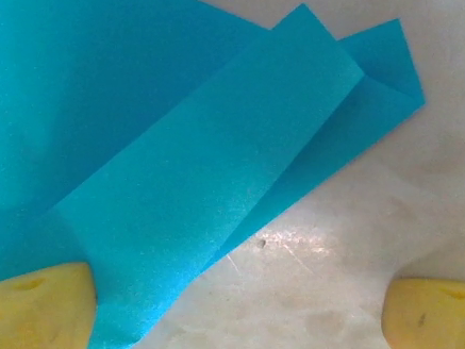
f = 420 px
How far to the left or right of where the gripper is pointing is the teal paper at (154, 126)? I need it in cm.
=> left 2.0 centimetres
